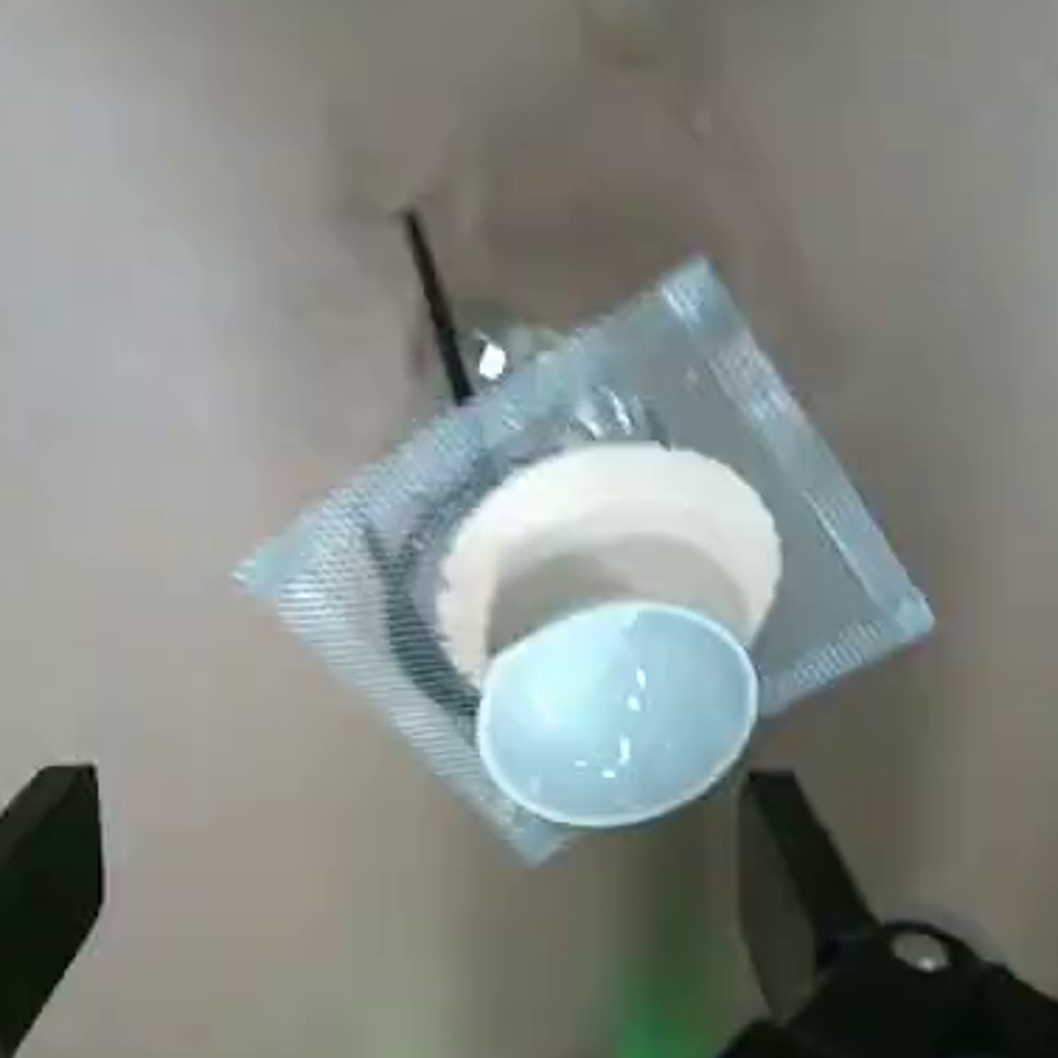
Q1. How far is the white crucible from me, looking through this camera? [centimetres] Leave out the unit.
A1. 25.1

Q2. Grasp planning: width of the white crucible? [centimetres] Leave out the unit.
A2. 6.6

